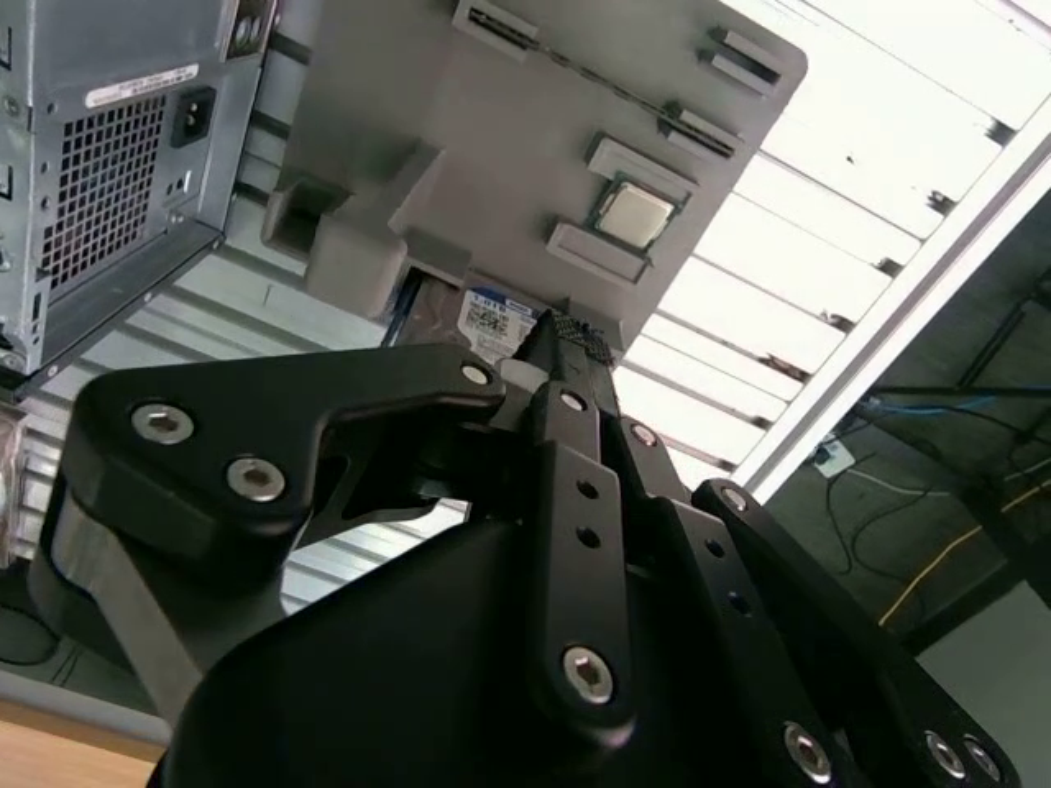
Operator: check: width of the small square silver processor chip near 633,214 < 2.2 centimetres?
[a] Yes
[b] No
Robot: b
